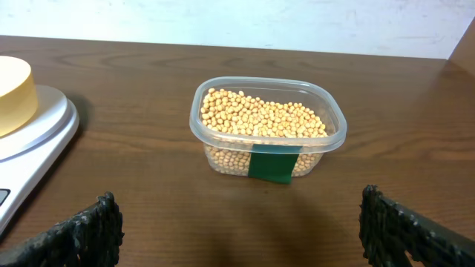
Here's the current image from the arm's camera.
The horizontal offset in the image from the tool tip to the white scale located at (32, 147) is 21.5cm left.
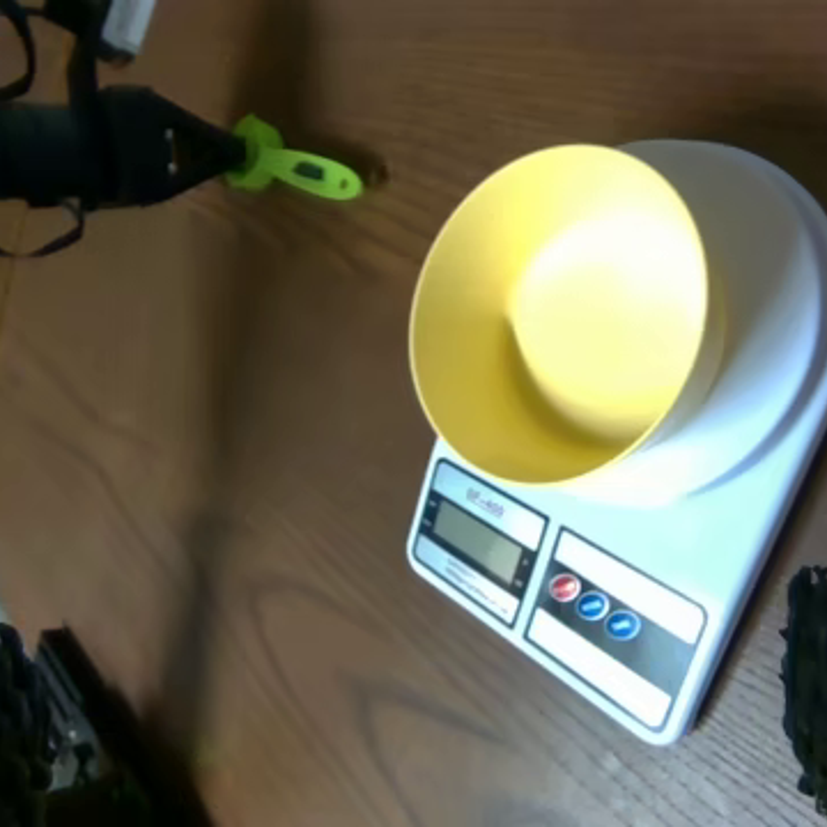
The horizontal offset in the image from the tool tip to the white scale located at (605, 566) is 8.6cm right.
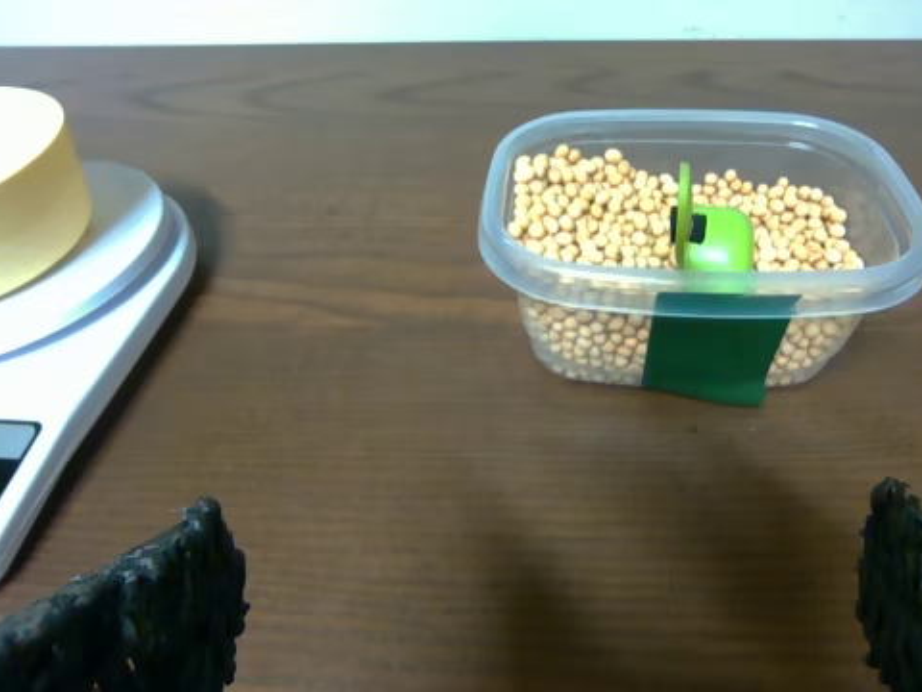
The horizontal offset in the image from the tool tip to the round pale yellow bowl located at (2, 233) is 20.1cm left.
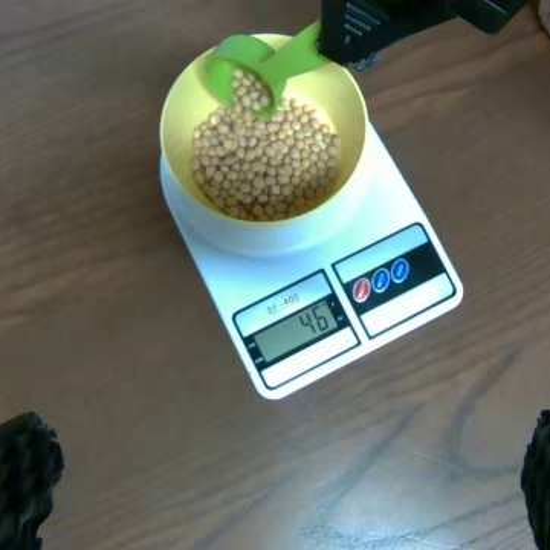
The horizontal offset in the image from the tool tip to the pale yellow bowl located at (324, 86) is 1.8cm right.
